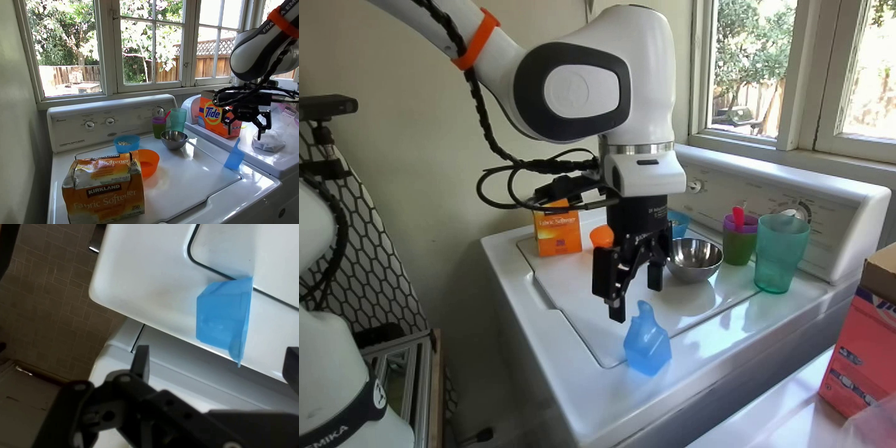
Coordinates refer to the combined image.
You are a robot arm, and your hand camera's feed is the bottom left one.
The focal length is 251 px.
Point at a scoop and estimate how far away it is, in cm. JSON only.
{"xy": [223, 315], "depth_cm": 21.3}
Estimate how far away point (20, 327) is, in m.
1.348
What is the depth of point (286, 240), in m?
0.247
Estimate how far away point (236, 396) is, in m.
0.353
